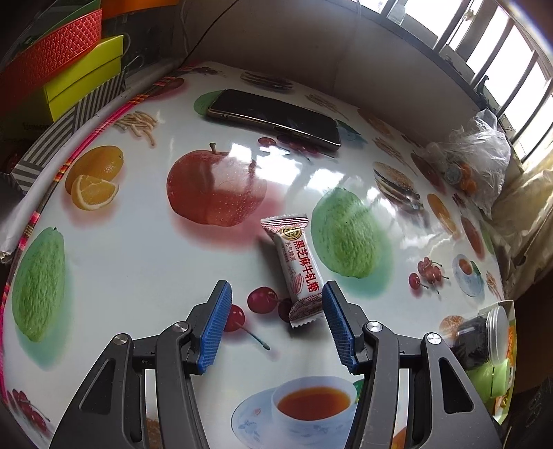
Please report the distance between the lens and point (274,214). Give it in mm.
163 mm.
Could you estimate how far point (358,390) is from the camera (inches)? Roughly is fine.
4 in.
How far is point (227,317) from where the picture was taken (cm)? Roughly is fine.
11 cm.
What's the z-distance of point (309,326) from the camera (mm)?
128 mm.
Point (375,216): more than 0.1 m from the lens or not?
Yes.
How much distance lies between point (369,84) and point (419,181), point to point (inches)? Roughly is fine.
9 in.
